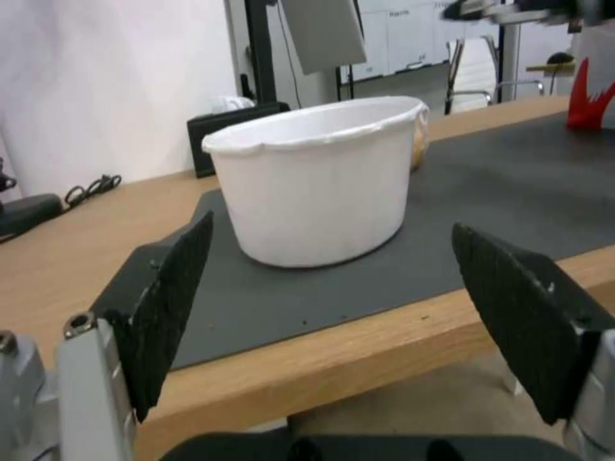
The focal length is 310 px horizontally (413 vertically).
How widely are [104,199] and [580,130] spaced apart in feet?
2.989

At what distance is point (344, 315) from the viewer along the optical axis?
0.233 metres

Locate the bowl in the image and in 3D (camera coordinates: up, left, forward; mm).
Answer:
[317, 179], at (30, -8, 246)

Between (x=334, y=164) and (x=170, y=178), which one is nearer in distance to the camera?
(x=334, y=164)

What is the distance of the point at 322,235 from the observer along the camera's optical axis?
26.8cm

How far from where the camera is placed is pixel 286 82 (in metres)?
2.854

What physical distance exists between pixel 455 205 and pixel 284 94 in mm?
2695

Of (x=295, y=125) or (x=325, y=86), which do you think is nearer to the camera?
(x=295, y=125)

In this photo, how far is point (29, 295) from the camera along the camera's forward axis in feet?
1.127

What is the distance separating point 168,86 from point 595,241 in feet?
2.625

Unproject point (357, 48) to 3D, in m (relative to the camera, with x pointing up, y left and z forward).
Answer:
(0.770, -0.287, 1.764)

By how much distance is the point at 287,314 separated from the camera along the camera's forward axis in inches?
9.61

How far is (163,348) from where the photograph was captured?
9.1cm

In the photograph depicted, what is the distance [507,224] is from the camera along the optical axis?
303 mm

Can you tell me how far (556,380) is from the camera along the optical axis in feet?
0.254

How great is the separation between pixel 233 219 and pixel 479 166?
356mm

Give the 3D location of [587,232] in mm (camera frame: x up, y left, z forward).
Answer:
(-2, -248, 272)

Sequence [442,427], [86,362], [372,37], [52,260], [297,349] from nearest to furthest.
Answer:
[86,362] → [297,349] → [52,260] → [442,427] → [372,37]
